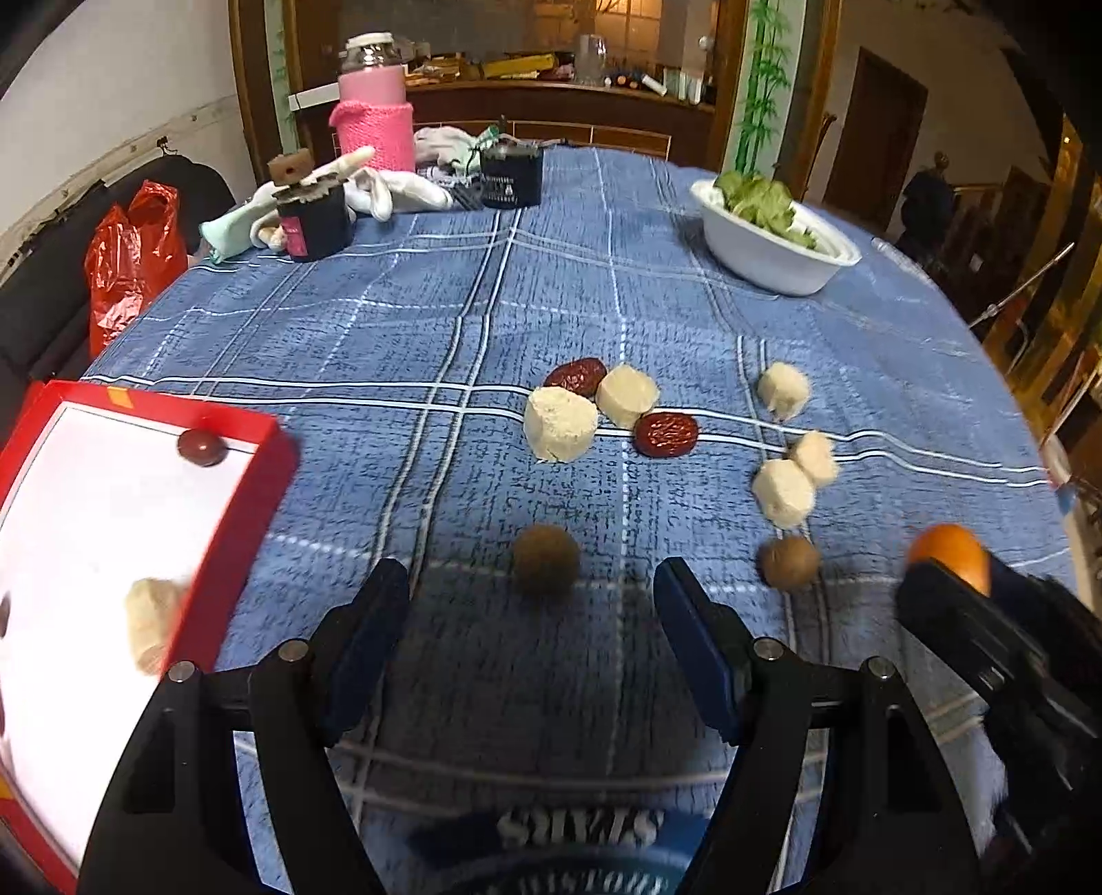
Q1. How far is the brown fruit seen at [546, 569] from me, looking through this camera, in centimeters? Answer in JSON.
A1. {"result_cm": 13.2}

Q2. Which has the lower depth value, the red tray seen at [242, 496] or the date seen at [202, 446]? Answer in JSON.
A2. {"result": "red tray"}

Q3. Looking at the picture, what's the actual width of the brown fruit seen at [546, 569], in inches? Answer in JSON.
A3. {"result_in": 0.9}

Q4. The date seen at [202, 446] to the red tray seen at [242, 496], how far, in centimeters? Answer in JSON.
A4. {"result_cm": 5.7}

